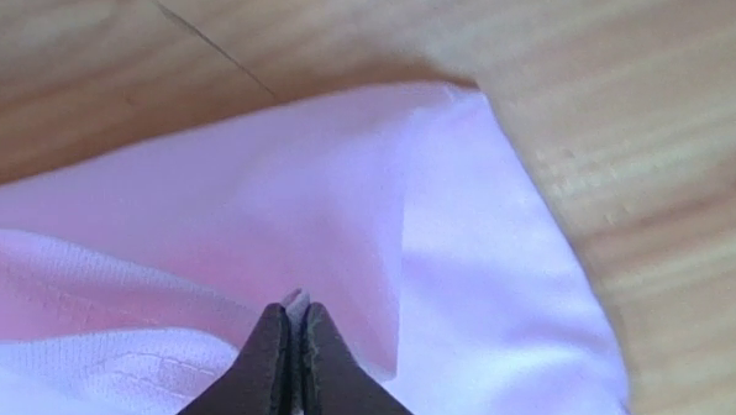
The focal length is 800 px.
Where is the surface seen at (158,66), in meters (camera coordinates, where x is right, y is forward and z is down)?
(-0.054, 0.202, -0.036)

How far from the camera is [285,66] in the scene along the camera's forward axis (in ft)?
0.675

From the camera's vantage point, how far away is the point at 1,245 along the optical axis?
20.7cm

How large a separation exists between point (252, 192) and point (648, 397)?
139mm

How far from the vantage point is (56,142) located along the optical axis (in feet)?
0.677

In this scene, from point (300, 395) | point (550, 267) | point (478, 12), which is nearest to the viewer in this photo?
point (300, 395)

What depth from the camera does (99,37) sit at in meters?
0.198

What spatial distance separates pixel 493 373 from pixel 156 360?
0.321 ft

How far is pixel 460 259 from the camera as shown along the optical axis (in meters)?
0.225

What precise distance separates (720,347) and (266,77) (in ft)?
0.521

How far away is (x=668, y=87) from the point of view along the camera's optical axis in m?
0.218

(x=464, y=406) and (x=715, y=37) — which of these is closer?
(x=715, y=37)

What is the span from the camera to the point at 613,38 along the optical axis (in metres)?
0.212

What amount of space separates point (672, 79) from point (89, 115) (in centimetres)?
15.4

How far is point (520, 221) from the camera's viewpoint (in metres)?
0.224

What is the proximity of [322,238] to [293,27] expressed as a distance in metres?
0.057

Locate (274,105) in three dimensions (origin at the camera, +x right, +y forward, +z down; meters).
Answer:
(-0.025, 0.209, -0.027)

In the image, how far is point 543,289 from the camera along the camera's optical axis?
9.06 inches

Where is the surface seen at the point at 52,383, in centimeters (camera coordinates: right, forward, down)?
(-9.4, 22.9, 5.2)

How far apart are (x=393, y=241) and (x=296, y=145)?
0.125 feet

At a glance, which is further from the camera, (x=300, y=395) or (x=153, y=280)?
(x=153, y=280)

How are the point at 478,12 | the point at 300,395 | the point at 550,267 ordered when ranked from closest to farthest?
the point at 300,395 → the point at 478,12 → the point at 550,267

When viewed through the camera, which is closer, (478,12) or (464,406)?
(478,12)
